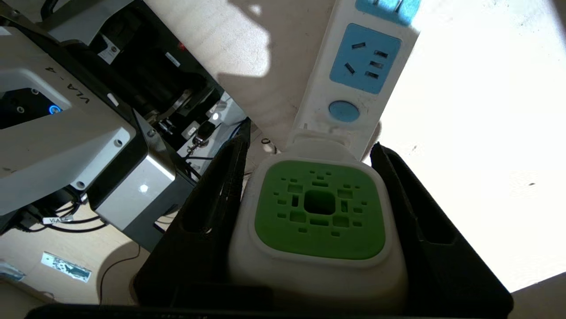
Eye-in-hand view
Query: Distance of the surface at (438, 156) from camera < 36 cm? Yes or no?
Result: yes
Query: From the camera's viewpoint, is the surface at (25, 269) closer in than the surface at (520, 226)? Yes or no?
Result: no
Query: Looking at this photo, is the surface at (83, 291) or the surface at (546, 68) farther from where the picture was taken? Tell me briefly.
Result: Looks like the surface at (83, 291).
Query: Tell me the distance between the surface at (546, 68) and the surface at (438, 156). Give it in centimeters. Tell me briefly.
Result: Around 9.0 cm.
